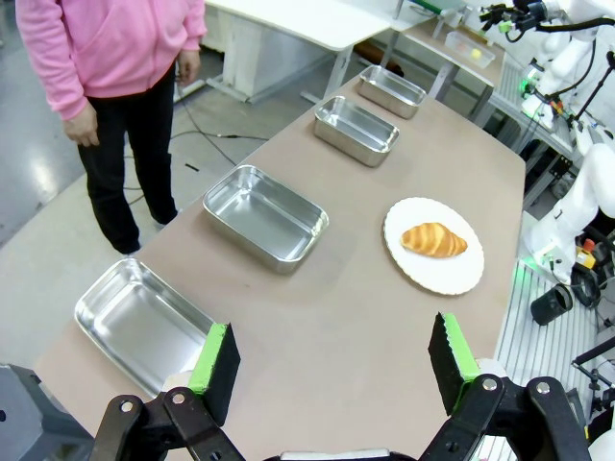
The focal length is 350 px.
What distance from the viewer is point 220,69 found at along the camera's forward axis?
2381mm

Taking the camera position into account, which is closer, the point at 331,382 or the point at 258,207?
the point at 331,382

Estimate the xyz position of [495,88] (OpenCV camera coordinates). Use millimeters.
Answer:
(986, -770, 1531)

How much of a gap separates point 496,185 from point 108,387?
963 millimetres

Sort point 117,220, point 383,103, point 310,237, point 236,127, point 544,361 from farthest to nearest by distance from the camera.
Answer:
point 236,127, point 117,220, point 383,103, point 544,361, point 310,237

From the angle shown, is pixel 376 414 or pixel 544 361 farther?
pixel 544 361

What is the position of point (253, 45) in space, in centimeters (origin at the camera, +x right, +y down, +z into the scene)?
(-32.4, -114.1, 186.5)

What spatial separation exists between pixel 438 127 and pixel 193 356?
871 millimetres

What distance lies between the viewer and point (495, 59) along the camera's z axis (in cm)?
169.9

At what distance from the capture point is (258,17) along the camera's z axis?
1141mm

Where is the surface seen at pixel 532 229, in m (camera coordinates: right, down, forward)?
(0.693, -0.020, 0.917)

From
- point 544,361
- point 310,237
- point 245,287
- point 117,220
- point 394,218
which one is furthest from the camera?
point 117,220

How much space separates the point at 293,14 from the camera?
1213mm

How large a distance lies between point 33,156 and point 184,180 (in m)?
0.992

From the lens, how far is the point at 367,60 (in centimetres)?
286.6

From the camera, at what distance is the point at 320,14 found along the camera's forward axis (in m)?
1.277

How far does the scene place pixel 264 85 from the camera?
2.189 meters

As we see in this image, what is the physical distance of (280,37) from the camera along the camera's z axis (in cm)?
195.1

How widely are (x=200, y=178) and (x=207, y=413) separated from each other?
1.809m

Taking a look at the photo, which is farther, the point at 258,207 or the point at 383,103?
the point at 383,103

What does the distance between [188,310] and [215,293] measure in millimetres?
63

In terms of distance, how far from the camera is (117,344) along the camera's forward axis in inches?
16.47
